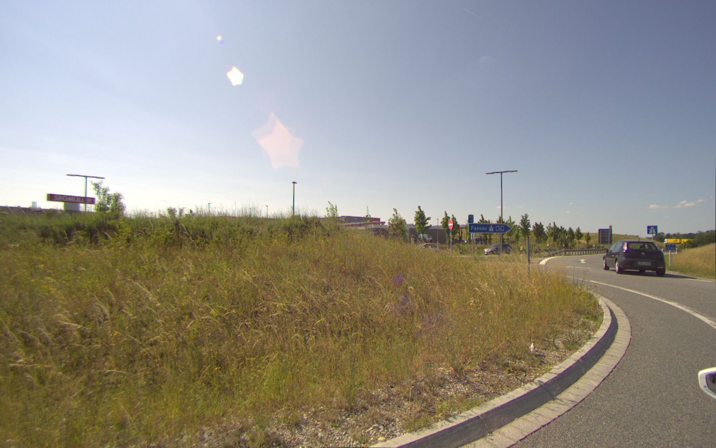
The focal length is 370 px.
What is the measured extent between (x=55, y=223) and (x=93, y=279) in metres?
3.97

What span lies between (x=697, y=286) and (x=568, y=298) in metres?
7.18

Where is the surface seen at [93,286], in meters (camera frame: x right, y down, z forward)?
(-3.85, 0.83, 5.28)

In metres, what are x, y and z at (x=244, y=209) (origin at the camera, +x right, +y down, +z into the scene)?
(-4.42, -0.63, 13.94)

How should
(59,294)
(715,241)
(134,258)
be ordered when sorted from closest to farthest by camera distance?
(59,294) < (134,258) < (715,241)

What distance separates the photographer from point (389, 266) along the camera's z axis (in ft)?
24.9

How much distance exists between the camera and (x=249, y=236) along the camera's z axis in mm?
8526

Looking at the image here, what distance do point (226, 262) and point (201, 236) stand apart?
4.92 feet

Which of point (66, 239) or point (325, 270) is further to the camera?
point (66, 239)

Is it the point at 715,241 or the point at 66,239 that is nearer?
the point at 66,239

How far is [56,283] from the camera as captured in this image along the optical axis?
17.6 ft

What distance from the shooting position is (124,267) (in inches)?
218

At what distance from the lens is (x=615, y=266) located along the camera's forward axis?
15.9m

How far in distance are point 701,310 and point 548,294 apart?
3302mm

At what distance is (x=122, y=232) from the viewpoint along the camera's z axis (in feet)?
26.4

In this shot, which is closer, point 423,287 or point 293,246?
point 423,287

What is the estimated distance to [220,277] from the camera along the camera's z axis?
5.42m

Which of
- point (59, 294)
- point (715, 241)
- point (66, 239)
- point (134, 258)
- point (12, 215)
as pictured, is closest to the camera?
point (59, 294)

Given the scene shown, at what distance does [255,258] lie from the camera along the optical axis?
277 inches

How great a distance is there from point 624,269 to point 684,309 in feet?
31.6

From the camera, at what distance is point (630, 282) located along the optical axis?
11.5 m

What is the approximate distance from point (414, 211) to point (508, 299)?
5508 cm

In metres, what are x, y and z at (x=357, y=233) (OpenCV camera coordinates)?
(-0.12, 0.20, 11.58)
